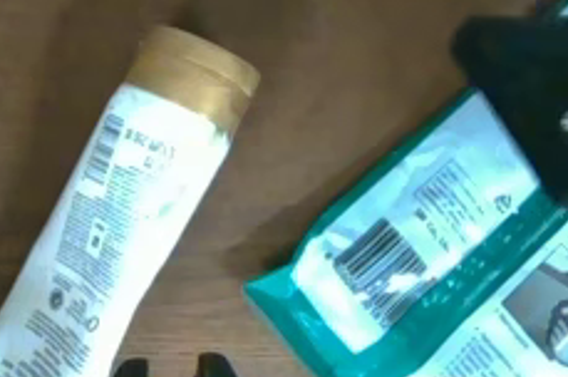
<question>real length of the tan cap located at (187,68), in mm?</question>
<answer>46 millimetres</answer>
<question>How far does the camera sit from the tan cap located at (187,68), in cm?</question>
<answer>29.2 centimetres</answer>
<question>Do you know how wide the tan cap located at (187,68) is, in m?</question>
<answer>0.024 metres</answer>
